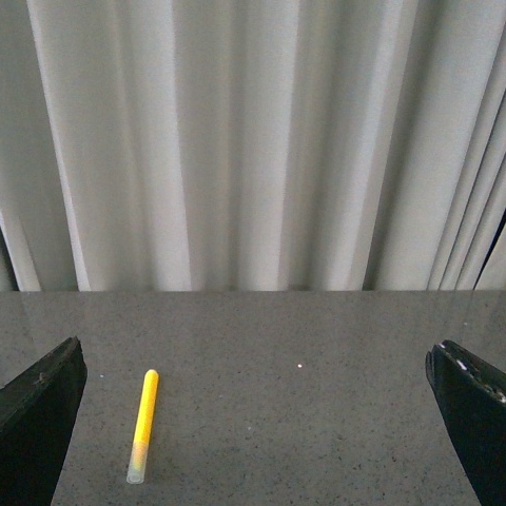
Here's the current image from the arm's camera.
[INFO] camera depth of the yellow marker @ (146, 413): 44 cm.
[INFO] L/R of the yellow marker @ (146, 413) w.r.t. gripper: Left.
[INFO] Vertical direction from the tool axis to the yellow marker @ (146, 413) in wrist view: Down.
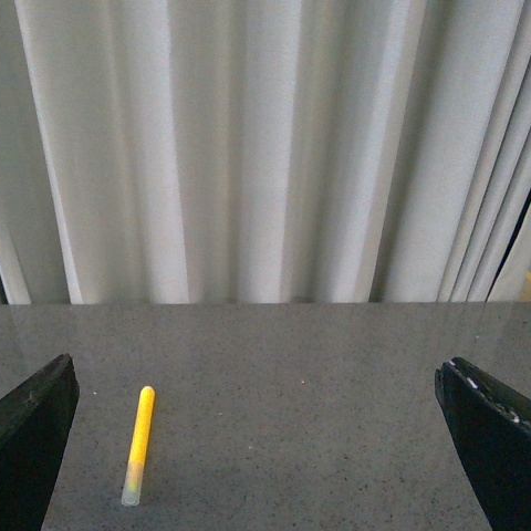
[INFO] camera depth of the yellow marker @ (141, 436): 44 cm.
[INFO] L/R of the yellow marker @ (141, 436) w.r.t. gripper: Left.
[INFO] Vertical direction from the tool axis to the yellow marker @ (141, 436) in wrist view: Down.
